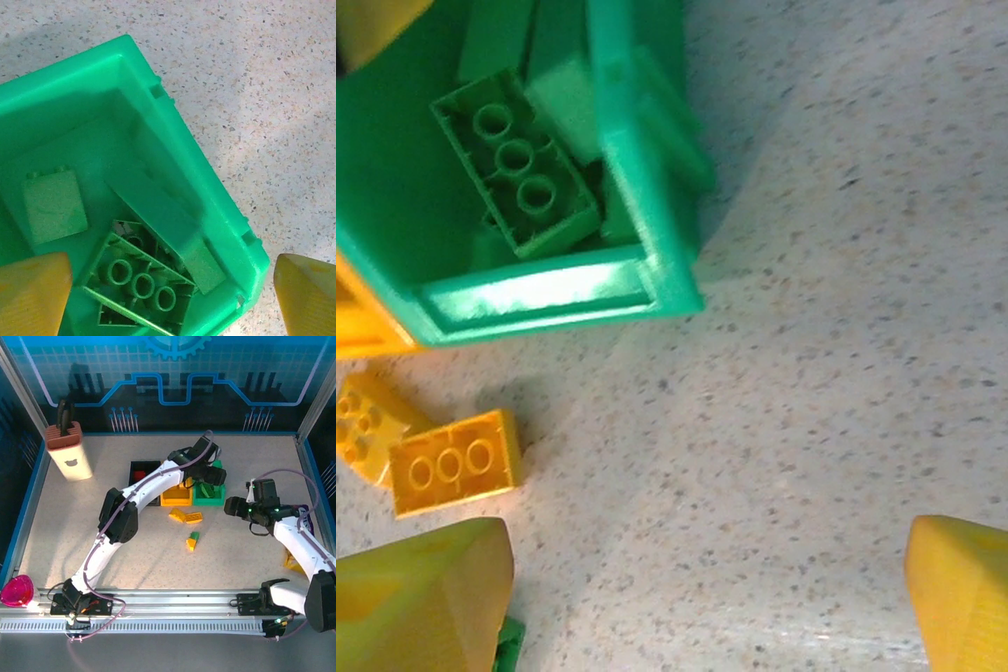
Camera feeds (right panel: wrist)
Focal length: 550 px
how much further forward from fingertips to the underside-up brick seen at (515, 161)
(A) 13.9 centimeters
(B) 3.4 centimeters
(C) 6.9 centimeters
A
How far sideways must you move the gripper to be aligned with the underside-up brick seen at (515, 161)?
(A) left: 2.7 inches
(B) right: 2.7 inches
A
